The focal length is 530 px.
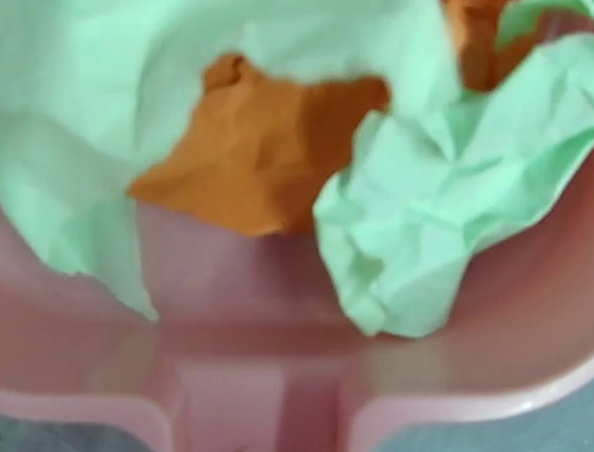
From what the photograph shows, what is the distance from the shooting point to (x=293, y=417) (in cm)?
6.3

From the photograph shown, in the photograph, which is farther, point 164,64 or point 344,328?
point 344,328

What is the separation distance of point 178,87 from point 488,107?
0.04 m

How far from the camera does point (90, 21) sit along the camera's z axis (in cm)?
5.8

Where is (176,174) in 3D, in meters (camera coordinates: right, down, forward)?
(-0.017, -0.007, 0.072)

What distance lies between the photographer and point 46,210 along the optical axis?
2.85 inches

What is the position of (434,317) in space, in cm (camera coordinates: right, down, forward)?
(2.2, 1.5, 8.3)

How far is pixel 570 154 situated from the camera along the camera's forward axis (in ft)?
0.23

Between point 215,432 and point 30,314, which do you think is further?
point 30,314

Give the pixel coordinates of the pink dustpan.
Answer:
[258,357]

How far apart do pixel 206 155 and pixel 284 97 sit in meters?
0.01

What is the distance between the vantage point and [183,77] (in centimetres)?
6.4

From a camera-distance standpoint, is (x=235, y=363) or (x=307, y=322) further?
(x=307, y=322)

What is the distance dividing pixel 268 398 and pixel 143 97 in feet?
0.13

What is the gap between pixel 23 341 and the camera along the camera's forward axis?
0.07 metres

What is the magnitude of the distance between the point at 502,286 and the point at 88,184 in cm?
7.2

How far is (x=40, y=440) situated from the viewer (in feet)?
0.34

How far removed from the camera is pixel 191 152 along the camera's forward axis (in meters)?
0.07
